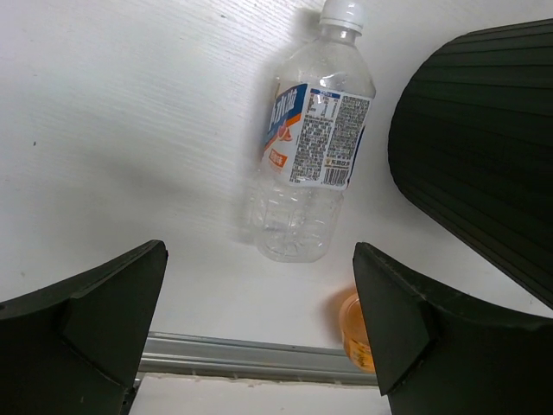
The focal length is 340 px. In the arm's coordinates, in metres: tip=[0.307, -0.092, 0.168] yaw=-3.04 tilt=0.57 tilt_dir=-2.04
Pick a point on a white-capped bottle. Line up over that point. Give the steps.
White-capped bottle: pixel (325, 92)
Where the gripper would land: (204, 160)
Gap right in the picture ≈ 0.073 m
Gap up in the picture ≈ 0.056 m
Picture right, in the arm's axes = (cos(yaw), sin(yaw)) = (cos(-3.04), sin(-3.04)) = (-0.995, -0.101)
Picture up, in the arm's axes = (-sin(yaw), cos(yaw)) = (0.101, -0.995)
Move = gap right × picture right + gap up × picture up = 0.073 × (-0.995, -0.101) + 0.056 × (0.101, -0.995) = (-0.067, -0.063) m
New position = tip + move = (0.307, -0.092) + (-0.067, -0.063) = (0.240, -0.155) m
Length of the move = √((-0.067)² + (-0.063)²) = 0.092 m
Lined up before the move (within 0.02 m)? 0.092 ≥ 0.02, so no
